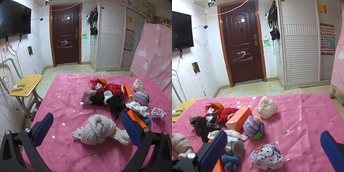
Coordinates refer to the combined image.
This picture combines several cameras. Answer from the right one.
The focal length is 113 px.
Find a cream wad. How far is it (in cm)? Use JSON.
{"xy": [267, 107], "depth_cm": 30.3}
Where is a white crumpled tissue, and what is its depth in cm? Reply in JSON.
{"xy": [233, 135], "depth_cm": 22.6}
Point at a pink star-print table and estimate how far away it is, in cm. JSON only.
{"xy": [308, 135], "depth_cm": 24.0}
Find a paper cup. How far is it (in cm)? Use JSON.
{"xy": [239, 147], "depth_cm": 20.7}
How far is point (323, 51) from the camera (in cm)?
190.9
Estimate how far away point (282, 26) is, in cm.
157.3
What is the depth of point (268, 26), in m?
2.016
